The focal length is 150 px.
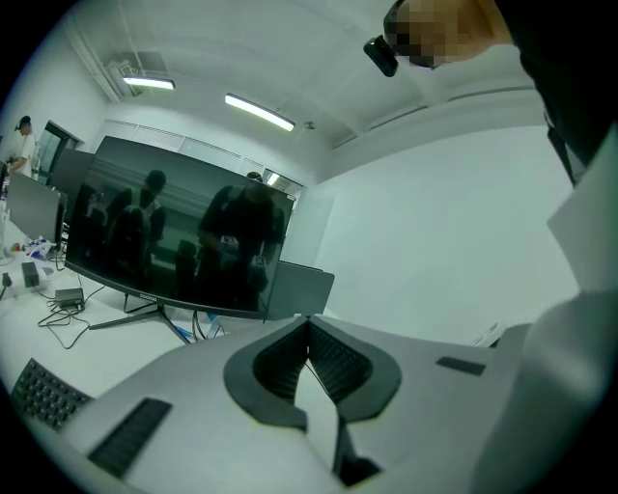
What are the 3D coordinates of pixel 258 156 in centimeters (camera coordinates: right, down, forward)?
(-95.4, -170.1, 242.5)

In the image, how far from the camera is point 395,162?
1.42 metres

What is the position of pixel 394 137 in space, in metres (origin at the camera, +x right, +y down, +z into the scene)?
(1.311, -1.674, 1.735)

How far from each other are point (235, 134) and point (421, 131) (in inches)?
119.68

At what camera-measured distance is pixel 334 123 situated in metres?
2.39

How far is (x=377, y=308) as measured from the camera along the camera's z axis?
1266 mm

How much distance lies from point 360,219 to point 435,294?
1.15 metres

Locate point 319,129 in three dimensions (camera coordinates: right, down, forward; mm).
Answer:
(225, -2546, 2672)

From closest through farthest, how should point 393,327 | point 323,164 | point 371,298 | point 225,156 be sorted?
point 393,327, point 371,298, point 225,156, point 323,164

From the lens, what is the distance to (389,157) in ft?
4.94

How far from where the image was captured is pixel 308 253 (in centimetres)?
252.7

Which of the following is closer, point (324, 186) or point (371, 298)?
point (371, 298)

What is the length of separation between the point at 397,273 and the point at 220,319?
4.407 feet

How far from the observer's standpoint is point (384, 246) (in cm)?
136.4

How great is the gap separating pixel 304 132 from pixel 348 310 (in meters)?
3.44

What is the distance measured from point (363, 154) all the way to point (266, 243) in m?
2.69

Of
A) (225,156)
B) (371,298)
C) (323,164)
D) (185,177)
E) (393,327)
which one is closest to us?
(185,177)

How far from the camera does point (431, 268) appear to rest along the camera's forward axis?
3.108ft

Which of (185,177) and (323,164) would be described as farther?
(323,164)

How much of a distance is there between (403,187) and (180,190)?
5.634 ft

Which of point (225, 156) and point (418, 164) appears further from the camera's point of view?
point (225, 156)

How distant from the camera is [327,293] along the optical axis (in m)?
0.62

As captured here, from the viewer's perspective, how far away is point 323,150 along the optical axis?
2.94m
